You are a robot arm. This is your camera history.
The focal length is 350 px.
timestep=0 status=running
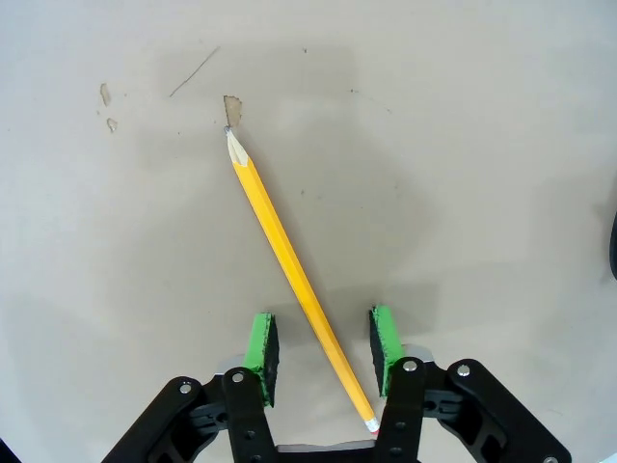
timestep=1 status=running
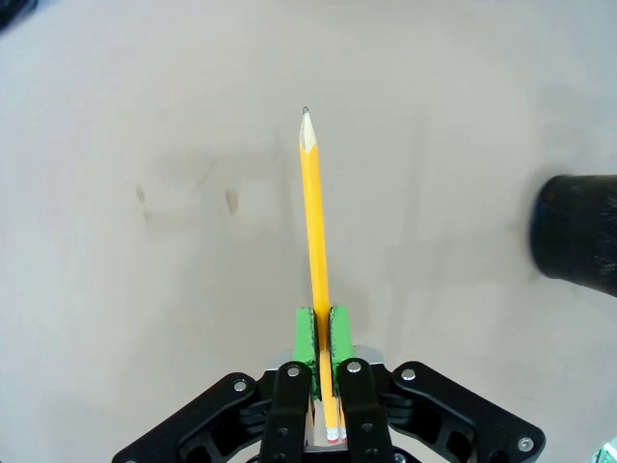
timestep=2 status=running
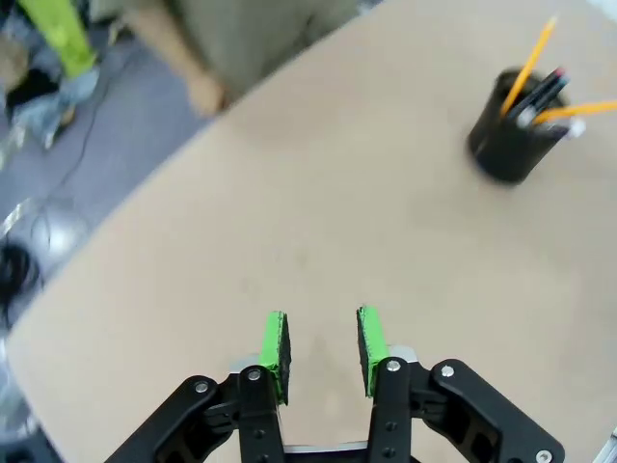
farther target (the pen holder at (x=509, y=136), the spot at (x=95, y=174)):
the spot at (x=95, y=174)
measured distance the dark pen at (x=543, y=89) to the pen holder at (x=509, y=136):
6 cm
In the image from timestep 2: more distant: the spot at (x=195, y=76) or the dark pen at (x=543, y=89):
the spot at (x=195, y=76)
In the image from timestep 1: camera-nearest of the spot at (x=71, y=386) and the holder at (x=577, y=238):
the holder at (x=577, y=238)
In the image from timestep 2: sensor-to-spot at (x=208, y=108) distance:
63 cm
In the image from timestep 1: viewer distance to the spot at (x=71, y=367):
21 cm
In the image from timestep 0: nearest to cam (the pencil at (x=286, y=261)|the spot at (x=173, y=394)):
the spot at (x=173, y=394)
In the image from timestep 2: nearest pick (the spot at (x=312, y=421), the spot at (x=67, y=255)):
the spot at (x=312, y=421)
